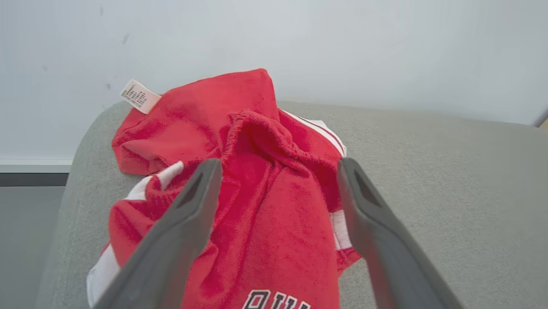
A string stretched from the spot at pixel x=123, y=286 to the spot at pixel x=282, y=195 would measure ten centimetres.
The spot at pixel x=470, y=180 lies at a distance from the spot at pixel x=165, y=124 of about thirty-six centimetres.
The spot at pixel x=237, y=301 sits twelve centimetres from the camera.
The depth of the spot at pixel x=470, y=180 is thirty-five centimetres.
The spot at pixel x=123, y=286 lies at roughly six centimetres from the camera.
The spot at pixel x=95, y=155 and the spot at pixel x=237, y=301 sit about twenty-five centimetres from each other.
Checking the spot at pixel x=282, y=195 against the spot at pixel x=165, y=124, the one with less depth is the spot at pixel x=282, y=195.
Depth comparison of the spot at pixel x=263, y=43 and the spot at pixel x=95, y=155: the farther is the spot at pixel x=263, y=43.
